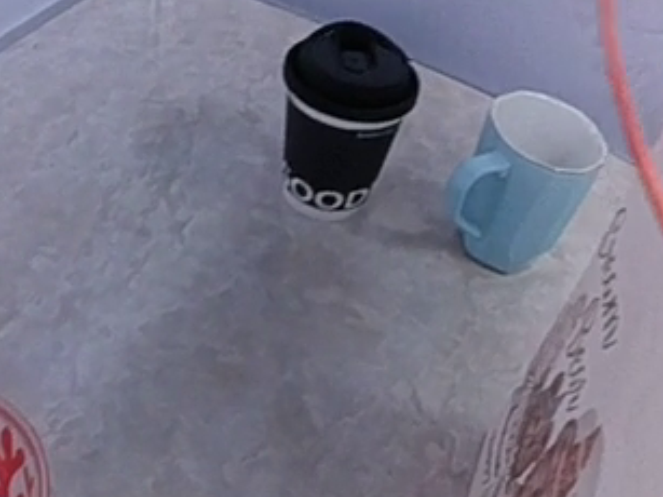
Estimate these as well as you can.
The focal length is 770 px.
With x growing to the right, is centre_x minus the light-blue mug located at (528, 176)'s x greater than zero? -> no
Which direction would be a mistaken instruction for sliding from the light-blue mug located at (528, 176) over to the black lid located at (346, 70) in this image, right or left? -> right
